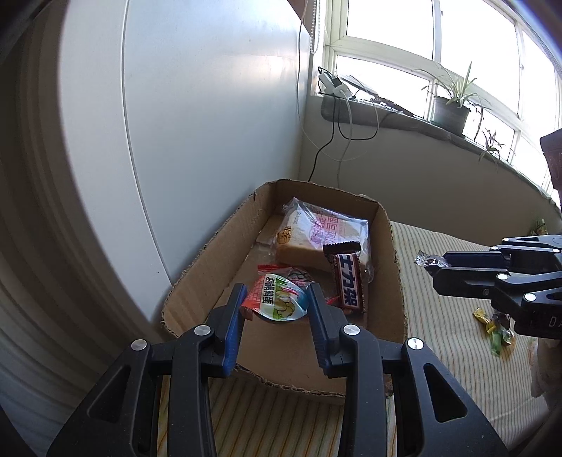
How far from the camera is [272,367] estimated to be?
157 mm

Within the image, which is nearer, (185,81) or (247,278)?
(185,81)

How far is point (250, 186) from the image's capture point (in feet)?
0.967

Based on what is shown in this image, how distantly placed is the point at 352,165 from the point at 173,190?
0.591 metres

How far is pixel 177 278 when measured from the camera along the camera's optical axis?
0.165 m

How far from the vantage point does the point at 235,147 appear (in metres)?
0.221

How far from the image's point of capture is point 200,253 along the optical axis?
17.8cm

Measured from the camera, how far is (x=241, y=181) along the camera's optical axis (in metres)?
0.259

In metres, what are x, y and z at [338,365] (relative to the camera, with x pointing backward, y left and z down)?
(-0.064, -0.022, 0.047)

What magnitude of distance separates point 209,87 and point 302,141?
53.1cm

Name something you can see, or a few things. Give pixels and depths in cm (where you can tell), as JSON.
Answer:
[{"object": "striped cloth", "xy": [438, 299]}, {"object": "cardboard box", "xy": [218, 253], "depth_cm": 20.2}, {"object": "clear bag", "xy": [316, 235]}, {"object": "glossy round-edged egg snack packet", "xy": [277, 302], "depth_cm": 10.4}]

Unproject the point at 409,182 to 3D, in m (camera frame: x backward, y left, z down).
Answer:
(-0.588, -0.428, -0.165)

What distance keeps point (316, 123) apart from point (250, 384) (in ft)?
2.153

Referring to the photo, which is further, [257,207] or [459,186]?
[459,186]

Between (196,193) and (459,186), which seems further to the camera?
(459,186)

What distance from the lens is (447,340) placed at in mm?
168

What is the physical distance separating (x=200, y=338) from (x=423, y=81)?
1.611 metres

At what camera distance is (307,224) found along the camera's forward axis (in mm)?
251
